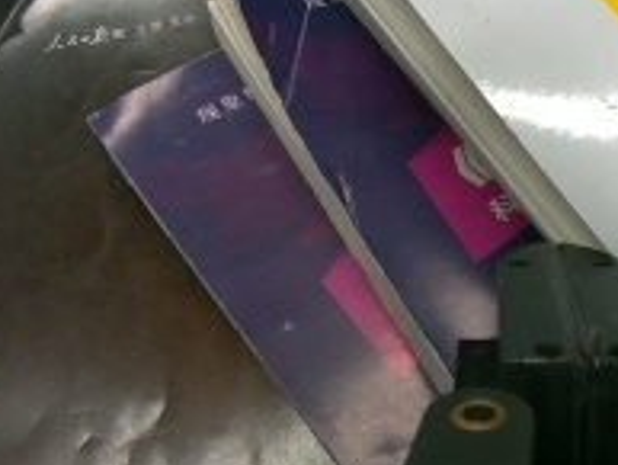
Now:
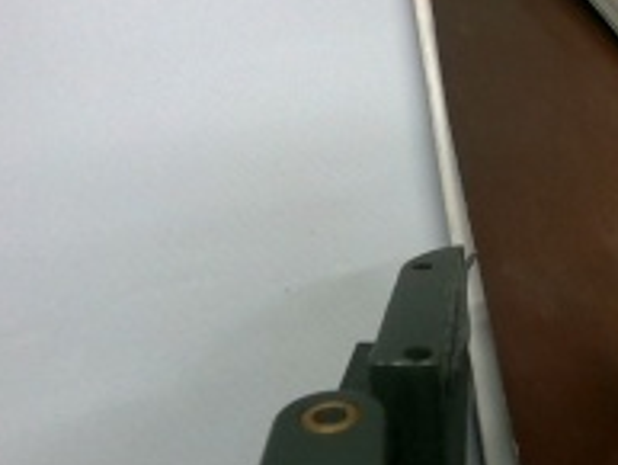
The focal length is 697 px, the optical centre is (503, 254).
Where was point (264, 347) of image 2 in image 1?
out of view
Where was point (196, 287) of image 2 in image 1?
out of view
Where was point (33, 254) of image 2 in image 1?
out of view
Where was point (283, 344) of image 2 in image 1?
out of view
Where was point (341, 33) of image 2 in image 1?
out of view
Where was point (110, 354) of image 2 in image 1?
out of view
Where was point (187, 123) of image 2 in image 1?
out of view
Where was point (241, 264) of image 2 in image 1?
out of view
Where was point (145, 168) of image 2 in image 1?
out of view
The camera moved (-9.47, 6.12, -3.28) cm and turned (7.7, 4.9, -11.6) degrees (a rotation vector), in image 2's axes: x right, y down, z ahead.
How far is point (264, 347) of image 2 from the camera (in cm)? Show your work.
Match in image 1: out of view, so can't triangulate
Estimated depth: about 11.1 cm
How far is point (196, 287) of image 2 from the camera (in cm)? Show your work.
Match in image 1: out of view, so can't triangulate
Estimated depth: about 11.5 cm
